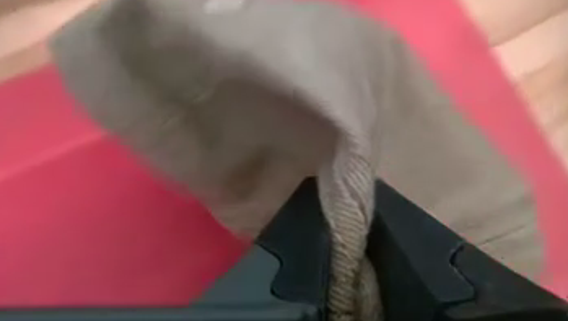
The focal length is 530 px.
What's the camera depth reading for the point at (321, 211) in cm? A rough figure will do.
9

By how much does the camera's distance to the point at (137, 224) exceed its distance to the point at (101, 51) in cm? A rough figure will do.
10

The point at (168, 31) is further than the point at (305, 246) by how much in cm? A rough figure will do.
5

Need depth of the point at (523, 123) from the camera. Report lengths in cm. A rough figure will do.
30

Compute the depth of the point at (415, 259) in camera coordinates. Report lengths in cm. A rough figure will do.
7

